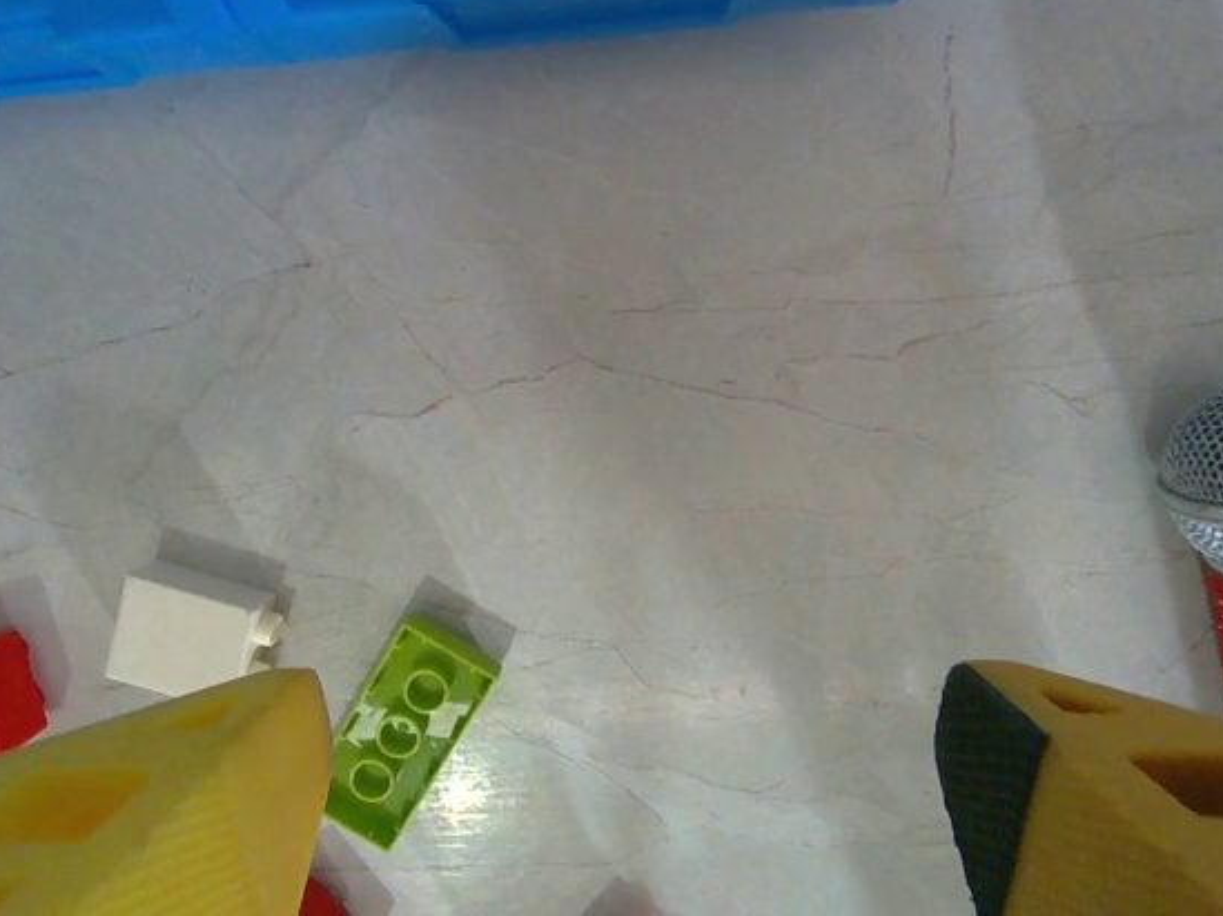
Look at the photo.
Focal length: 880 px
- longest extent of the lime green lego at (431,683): 7 cm
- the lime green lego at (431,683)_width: 3 cm
